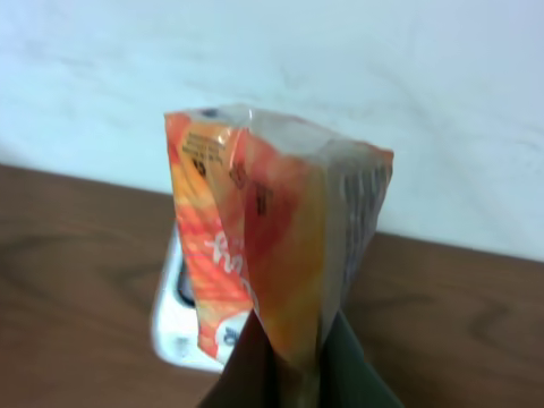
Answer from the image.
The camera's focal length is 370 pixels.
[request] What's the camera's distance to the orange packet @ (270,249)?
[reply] Close to 7.0 cm.
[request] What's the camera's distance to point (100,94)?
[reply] Close to 32.6 cm.
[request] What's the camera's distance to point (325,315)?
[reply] Close to 7.3 cm.
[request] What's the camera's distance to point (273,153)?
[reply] Close to 7.0 cm.
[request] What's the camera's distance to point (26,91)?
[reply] Close to 33.7 cm.
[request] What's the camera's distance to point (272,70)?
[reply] Close to 27.9 cm.
